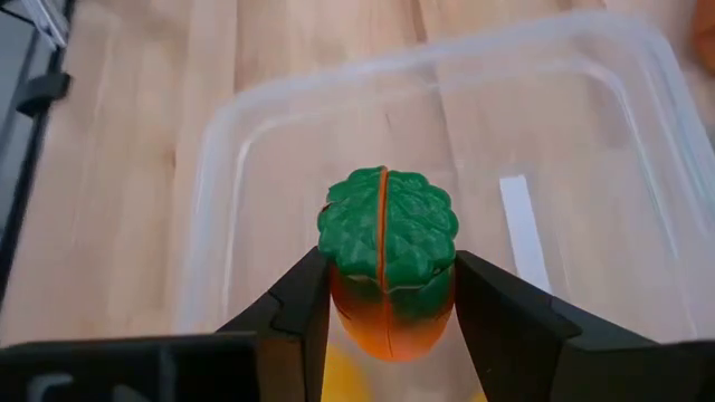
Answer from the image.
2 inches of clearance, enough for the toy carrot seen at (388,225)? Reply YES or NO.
YES
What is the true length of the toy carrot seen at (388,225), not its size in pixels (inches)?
about 2.0 inches
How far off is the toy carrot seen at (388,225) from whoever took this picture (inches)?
about 3.4 inches
